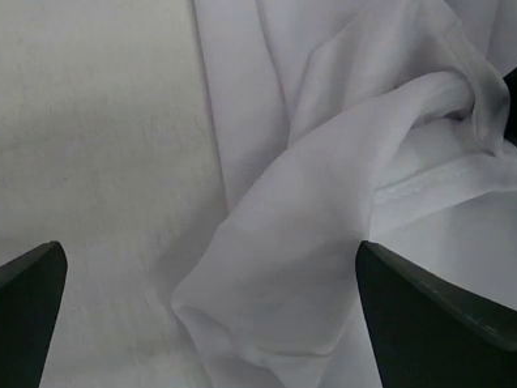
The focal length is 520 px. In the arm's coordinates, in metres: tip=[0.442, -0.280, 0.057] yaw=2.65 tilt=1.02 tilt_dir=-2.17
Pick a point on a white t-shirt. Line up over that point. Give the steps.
White t-shirt: at (357, 214)
Spot straight below the gripper: (175, 260)
Error right in the image ≈ 0.046 m
Error up in the image ≈ 0.012 m
Image right, in the arm's axes = (cos(yaw), sin(yaw)) = (cos(2.65), sin(2.65)) = (-0.882, 0.472)
Image up, in the arm's axes = (-sin(yaw), cos(yaw)) = (-0.472, -0.882)
Move = error right × image right + error up × image up = 0.046 × (-0.882, 0.472) + 0.012 × (-0.472, -0.882) = (-0.046, 0.011) m
Goal = tip + move = (0.442, -0.280) + (-0.046, 0.011) = (0.396, -0.269) m
Distance to move = √((-0.046)² + 0.011²) = 0.047 m
Lined up to begin with (within 0.02 m)? 0.047 ≥ 0.02, so no
